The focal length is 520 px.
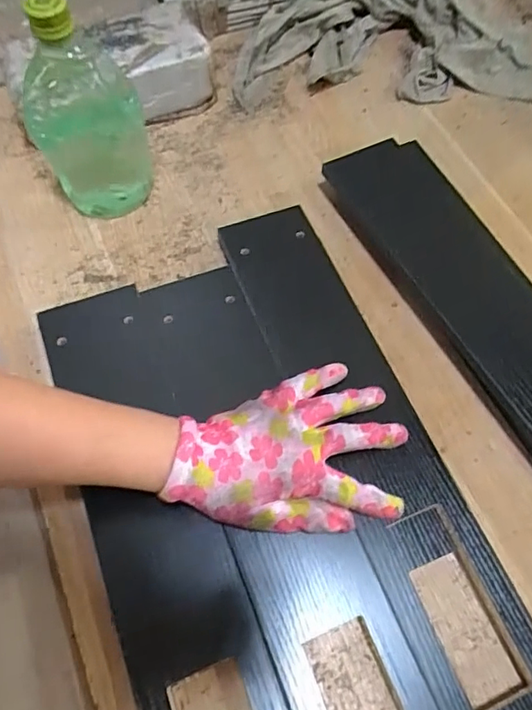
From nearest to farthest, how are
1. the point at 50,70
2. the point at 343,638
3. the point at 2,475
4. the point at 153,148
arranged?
the point at 2,475
the point at 343,638
the point at 50,70
the point at 153,148

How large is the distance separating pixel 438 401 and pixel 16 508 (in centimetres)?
35.6

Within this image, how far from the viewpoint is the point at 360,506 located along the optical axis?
371 mm

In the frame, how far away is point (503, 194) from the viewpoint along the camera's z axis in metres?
0.55

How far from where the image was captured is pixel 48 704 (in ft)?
1.19

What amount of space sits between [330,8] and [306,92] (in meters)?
0.11

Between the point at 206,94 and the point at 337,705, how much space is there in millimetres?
579

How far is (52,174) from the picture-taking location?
21.42 inches

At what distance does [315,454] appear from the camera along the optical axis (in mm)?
369

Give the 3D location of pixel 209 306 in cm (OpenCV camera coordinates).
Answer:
(-4.9, -4.1, 45.9)

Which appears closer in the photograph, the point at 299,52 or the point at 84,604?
the point at 84,604

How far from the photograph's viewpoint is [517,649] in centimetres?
34.0

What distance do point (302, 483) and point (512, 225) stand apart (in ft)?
1.19

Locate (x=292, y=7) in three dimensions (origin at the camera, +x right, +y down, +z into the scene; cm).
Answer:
(3.2, -40.1, 61.5)

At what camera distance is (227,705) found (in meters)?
0.34

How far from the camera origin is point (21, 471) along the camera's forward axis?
32.6 cm

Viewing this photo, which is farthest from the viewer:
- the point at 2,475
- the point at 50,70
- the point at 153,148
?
the point at 153,148

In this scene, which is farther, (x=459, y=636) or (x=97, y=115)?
(x=97, y=115)

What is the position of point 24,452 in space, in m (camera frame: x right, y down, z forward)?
(-0.145, 0.059, 0.322)

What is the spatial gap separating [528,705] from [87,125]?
54.7 cm

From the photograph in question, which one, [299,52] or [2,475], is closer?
[2,475]

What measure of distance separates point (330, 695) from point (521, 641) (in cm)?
13.4

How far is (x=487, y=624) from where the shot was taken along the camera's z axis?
0.37 m
